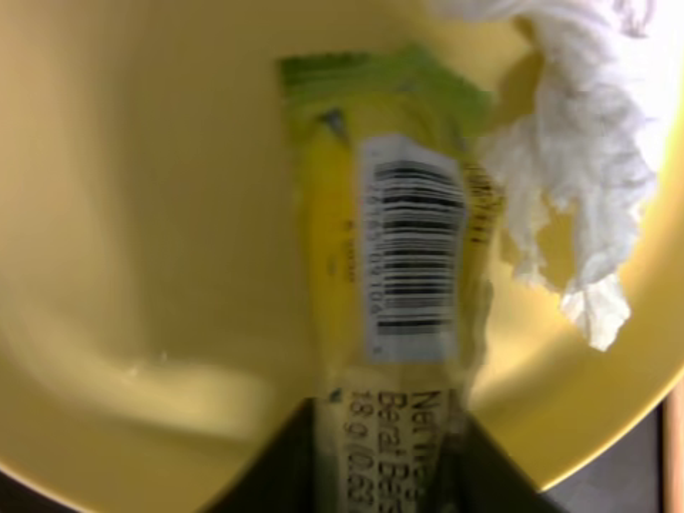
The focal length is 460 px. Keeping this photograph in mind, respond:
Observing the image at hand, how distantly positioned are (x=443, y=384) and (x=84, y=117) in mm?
88

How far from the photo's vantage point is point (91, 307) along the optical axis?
0.105 m

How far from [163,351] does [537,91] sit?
0.097 meters

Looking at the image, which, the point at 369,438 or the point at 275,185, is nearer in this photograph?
the point at 369,438

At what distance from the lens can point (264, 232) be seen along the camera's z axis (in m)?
0.103

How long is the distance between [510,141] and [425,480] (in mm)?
64

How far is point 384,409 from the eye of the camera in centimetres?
6.6

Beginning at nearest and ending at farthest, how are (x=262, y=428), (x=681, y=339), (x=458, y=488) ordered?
(x=458, y=488) < (x=681, y=339) < (x=262, y=428)

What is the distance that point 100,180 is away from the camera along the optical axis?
100 mm

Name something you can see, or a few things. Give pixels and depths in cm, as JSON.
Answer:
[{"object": "green-and-yellow wrapper", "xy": [394, 271], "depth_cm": 6.8}, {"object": "paper scrap", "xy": [573, 171], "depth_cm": 8.2}, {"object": "yellow plate", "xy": [101, 214], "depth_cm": 10.2}]

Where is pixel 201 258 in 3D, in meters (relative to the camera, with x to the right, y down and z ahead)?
(-0.031, 0.000, 0.105)

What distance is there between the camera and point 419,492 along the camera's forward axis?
66 mm

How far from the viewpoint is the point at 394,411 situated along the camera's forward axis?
2.60 inches

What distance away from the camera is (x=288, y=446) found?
0.243 feet

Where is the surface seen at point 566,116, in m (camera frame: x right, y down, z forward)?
(0.041, -0.026, 0.082)

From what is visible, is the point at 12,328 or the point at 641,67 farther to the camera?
the point at 12,328

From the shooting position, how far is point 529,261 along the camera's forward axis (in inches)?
3.75
